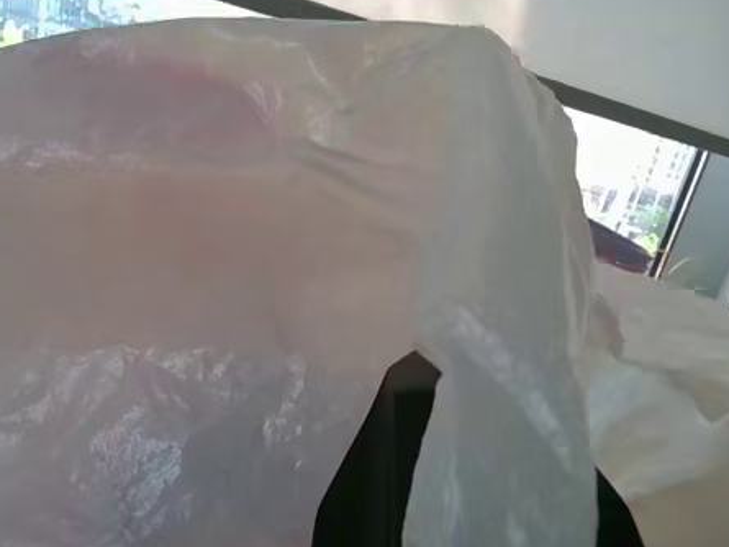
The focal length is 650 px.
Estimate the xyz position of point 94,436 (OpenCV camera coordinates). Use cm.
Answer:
(-5.5, 3.3, 12.9)

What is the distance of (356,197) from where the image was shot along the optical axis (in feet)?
0.403

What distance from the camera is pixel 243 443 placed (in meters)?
0.127

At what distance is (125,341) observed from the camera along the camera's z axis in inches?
5.25

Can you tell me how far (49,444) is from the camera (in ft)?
0.421

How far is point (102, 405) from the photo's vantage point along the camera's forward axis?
131 mm

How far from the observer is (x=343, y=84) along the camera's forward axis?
123 millimetres

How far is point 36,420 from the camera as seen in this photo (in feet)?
0.424

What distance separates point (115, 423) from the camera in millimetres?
130

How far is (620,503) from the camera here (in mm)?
68
